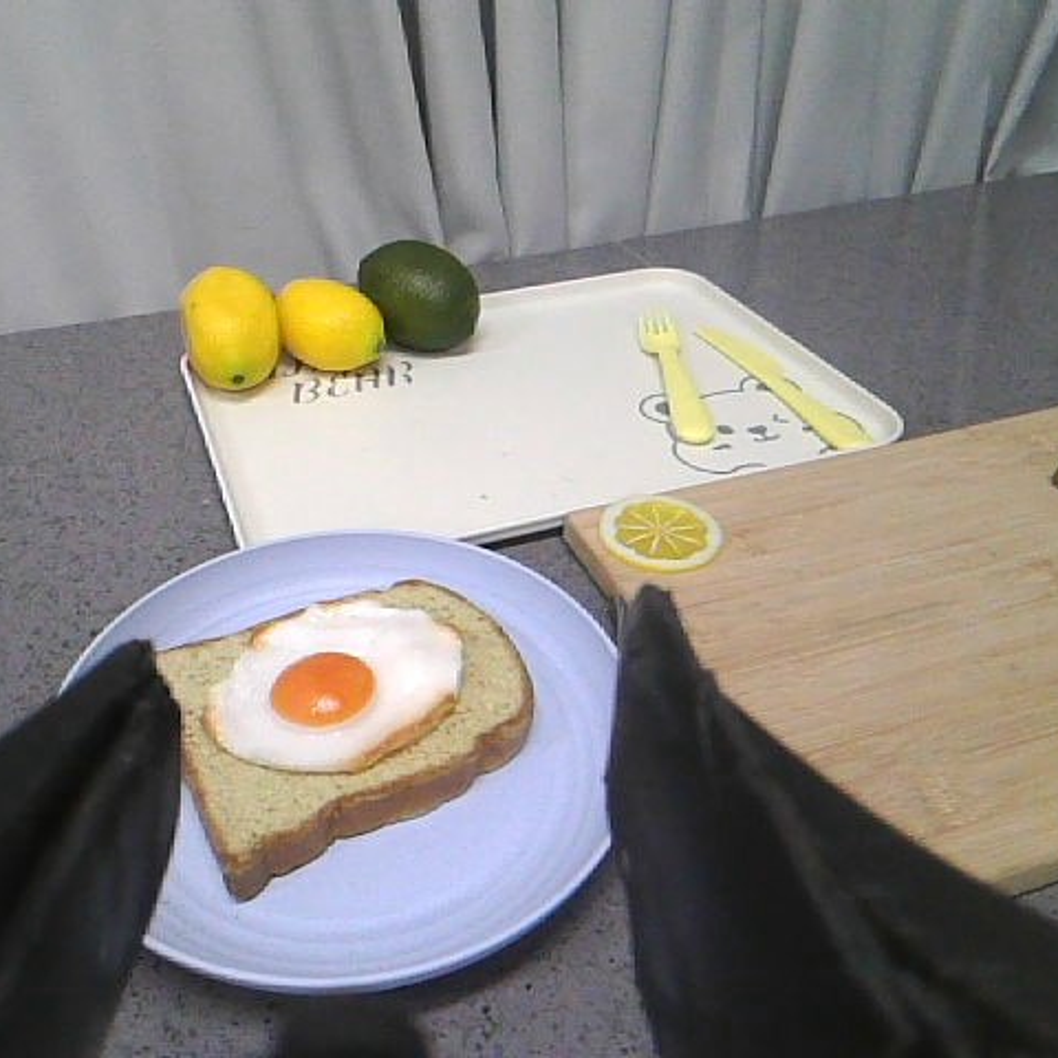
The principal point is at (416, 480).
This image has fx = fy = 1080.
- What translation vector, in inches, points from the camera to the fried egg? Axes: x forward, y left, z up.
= (16.4, 1.2, -3.1)
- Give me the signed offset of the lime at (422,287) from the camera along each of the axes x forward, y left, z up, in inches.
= (27.0, -0.1, 4.8)
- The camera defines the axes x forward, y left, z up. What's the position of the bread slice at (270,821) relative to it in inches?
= (15.0, 2.0, -4.7)
